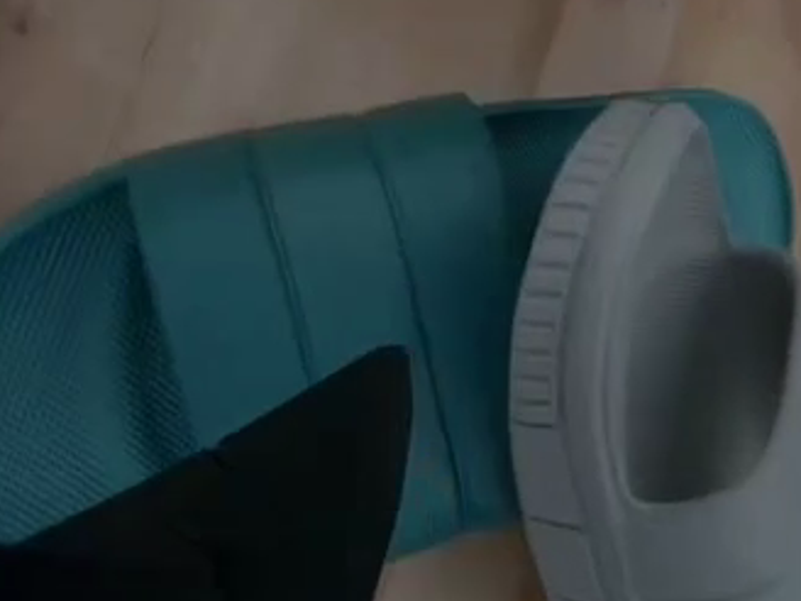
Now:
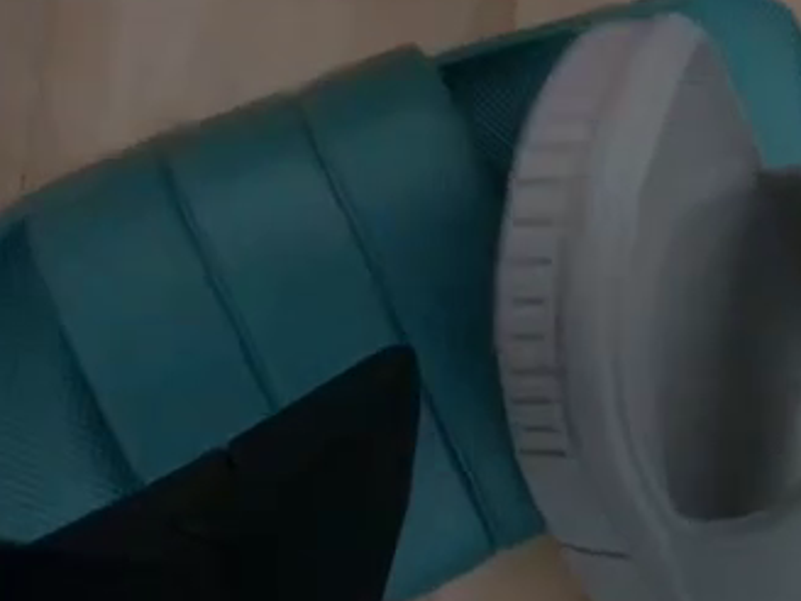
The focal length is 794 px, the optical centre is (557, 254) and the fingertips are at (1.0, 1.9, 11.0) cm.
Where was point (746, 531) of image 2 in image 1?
[687, 515]
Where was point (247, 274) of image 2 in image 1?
[306, 256]
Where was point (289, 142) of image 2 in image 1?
[354, 154]
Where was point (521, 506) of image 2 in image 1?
[494, 490]
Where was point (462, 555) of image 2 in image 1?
[437, 527]
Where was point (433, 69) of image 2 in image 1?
[480, 116]
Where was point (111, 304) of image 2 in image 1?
[188, 260]
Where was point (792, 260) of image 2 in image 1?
[745, 315]
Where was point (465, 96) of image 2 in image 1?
[502, 142]
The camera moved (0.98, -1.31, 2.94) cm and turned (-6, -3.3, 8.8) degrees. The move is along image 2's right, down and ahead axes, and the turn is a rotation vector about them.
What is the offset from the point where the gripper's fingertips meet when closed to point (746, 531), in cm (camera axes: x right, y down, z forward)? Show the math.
Match in image 1: (687, 515)
Lens distortion: small
Corrected for the turn = (687, 515) rotated by (6, 3.3, -8.8) degrees = (762, 403)
Parallax in y = 403 - 531 = -128 px
Pixels from centre = 403 - 254 = 149 px
Depth = (focal length * move down - pixels from centre * move ahead) / parallax = (794 * (-1.31) - 149 * 2.94) / (-128) = (-1040.14 - 438.06) / (-128) = -1478.2 / (-128) = 11.5 cm
Right of the camera = (x - centre x) * depth / focal length = (746 - 557) * 11.5 / 794 = 2.7 cm
Down from the camera = (y - centre y) * depth / focal length = (531 - 254) * 11.5 / 794 = 4.0 cm
From the fingertips = (right, down, depth) - fingertips = (2.7, 4.0, 11.5) - (1.0, 1.9, 11.0) = (1.7, 2.1, 0.5) cm
Between the fingers? no
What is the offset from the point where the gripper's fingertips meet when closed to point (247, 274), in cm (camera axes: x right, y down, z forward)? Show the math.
Match in image 1: (306, 256)
Lens distortion: small
Corrected for the turn = (306, 256) rotated by (6, 3.3, -8.8) degrees = (352, 208)
Parallax in x = 352 - 247 = 105 px
Pixels from centre = 352 - 557 = -205 px
Depth = (focal length * move right - pixels from centre * move ahead) / parallax = (794 * 0.98 - (-205) * 2.94) / 105 = (778.12 - (-602.7)) / 105 = 1380.82 / 105 = 13.2 cm
Right of the camera = (x - centre x) * depth / focal length = (247 - 557) * 13.2 / 794 = -5.2 cm
Down from the camera = (y - centre y) * depth / focal length = (274 - 254) * 13.2 / 794 = 0.3 cm
From the fingertips = (right, down, depth) - fingertips = (-5.2, 0.3, 13.2) - (1.0, 1.9, 11.0) = (-6.2, -1.6, 2.2) cm
Between the fingers? no
